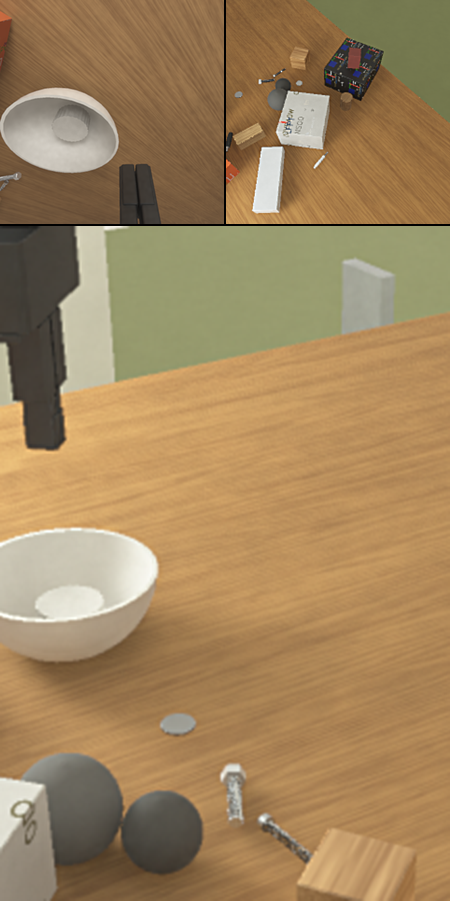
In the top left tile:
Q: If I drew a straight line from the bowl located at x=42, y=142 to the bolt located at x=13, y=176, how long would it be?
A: 15.0 centimetres
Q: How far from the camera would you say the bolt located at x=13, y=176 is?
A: 30.7 centimetres
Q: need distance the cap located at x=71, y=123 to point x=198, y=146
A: 21.9 centimetres
